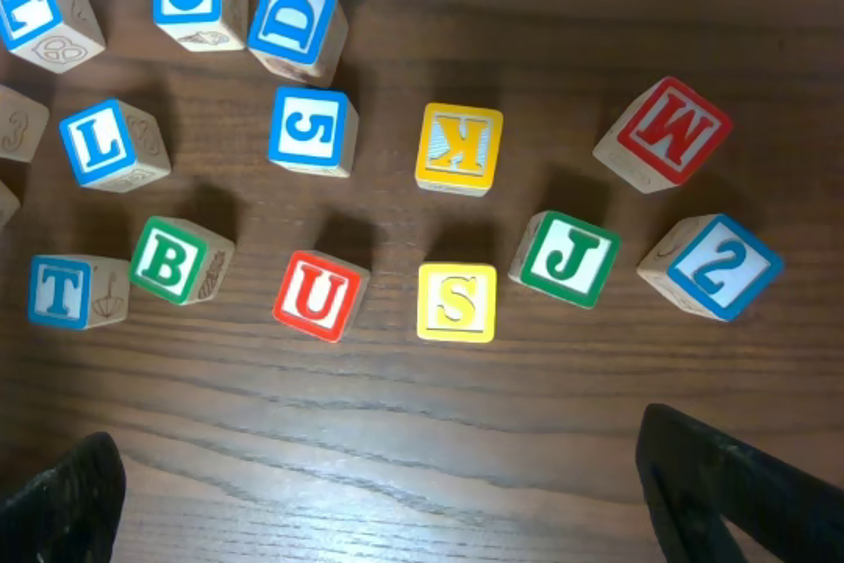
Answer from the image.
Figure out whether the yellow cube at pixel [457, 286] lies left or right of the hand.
Right
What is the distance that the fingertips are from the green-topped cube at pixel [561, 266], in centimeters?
Around 13 cm
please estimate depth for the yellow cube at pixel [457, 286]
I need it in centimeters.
Around 20 cm
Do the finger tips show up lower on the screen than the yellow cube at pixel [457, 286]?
Yes
